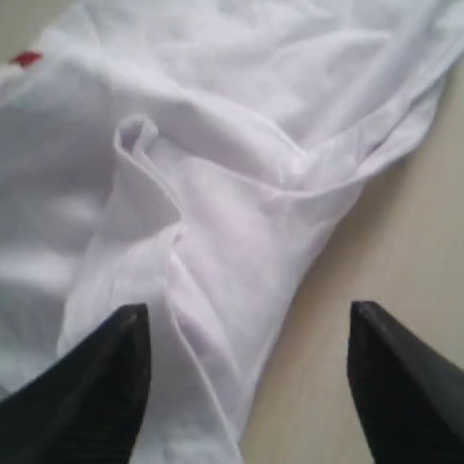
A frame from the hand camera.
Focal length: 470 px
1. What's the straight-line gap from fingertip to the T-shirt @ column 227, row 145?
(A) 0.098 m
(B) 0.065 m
(A)
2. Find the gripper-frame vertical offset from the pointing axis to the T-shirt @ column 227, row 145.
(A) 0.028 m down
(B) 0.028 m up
(B)
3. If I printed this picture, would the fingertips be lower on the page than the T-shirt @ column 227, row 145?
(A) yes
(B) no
(A)
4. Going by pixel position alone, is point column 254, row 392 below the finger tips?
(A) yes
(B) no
(A)
